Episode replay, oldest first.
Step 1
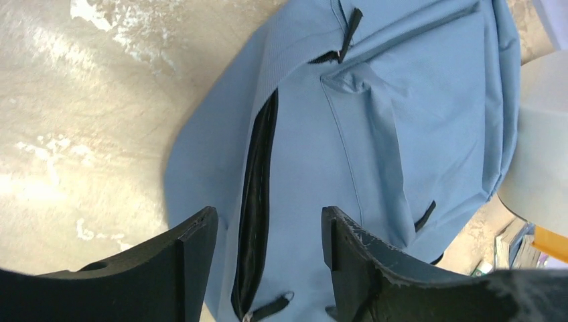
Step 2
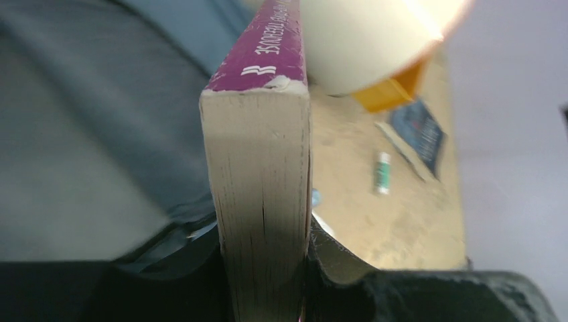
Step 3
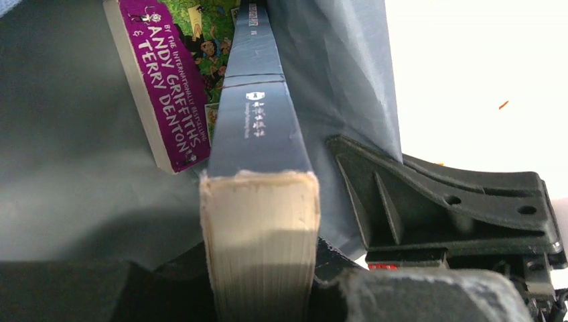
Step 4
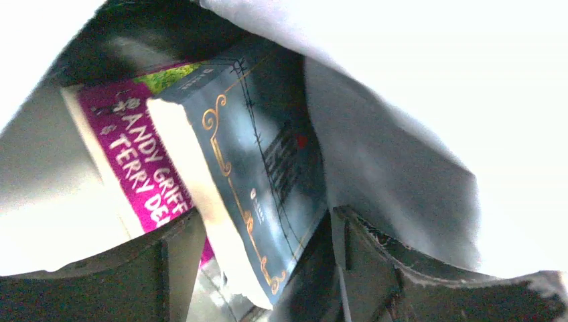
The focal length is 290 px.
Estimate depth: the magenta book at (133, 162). Approx. 16.1 cm
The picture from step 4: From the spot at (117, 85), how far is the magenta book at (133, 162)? Approx. 4.2 cm
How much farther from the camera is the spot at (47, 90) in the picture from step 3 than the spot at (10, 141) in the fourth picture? 3.7 cm
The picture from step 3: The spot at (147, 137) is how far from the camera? Approx. 22.8 cm
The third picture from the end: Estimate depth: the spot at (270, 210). Approx. 7.4 cm
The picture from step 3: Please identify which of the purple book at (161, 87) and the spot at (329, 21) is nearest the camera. The spot at (329, 21)
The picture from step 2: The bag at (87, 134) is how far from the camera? Approx. 29.1 cm
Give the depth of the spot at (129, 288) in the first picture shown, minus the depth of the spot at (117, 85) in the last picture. -8.9 cm
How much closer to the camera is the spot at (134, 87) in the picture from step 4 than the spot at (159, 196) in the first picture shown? 8.5 cm
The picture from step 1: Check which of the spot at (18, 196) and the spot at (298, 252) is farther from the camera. The spot at (298, 252)
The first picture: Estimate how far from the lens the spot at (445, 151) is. Approx. 33.9 cm
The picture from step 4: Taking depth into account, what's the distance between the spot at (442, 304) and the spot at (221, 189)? Approx. 9.1 cm
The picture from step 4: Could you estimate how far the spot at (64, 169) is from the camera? Approx. 15.7 cm
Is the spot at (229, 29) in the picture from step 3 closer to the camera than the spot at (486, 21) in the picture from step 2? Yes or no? Yes
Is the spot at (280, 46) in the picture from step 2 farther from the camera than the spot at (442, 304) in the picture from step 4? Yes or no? Yes
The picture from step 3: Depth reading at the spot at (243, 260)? Approx. 6.3 cm
